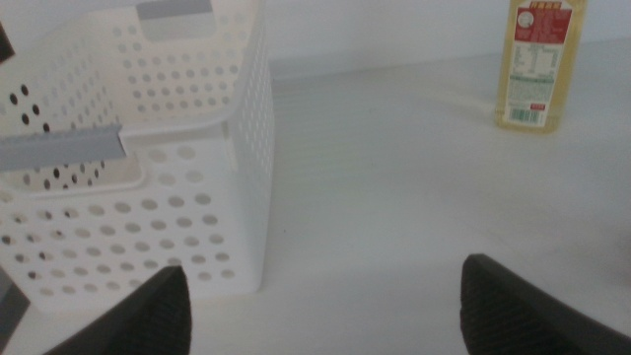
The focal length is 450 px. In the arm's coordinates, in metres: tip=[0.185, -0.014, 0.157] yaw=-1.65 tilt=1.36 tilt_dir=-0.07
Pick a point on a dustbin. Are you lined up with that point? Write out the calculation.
Dustbin: pixel (198, 148)
Spot straight below the gripper: below the image
Error right in the image ~ -0.064 m
Error up in the image ~ 0.116 m
Image right, in the arm's axes = (cos(yaw), sin(yaw)) = (cos(-1.65), sin(-1.65)) = (-0.079, -0.997)
Image up, in the arm's axes = (-sin(yaw), cos(yaw)) = (0.997, -0.079)
Move = error right * image right + error up * image up = -0.064 * (-0.079, -0.997) + 0.116 * (0.997, -0.079) = (0.121, 0.055) m
Goal = tip + move = (0.185, -0.014) + (0.121, 0.055) = (0.306, 0.041) m
Length of the move = sqrt(0.121**2 + 0.055**2) = 0.133 m
Lined up (within 0.02 m)? 0.133 >= 0.02, so no
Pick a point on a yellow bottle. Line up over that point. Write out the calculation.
Yellow bottle: pixel (537, 63)
Spot straight below the gripper: below the image
Error right in the image ~ 0.192 m
Error up in the image ~ 0.306 m
Image right, in the arm's axes = (cos(yaw), sin(yaw)) = (cos(-1.65), sin(-1.65)) = (-0.079, -0.997)
Image up, in the arm's axes = (-sin(yaw), cos(yaw)) = (0.997, -0.079)
Move = error right * image right + error up * image up = 0.192 * (-0.079, -0.997) + 0.306 * (0.997, -0.079) = (0.290, -0.216) m
Goal = tip + move = (0.185, -0.014) + (0.290, -0.216) = (0.475, -0.230) m
Length of the move = sqrt(0.290**2 + (-0.216)**2) = 0.362 m
Lined up to begin with (within 0.02 m)? 0.362 >= 0.02, so no
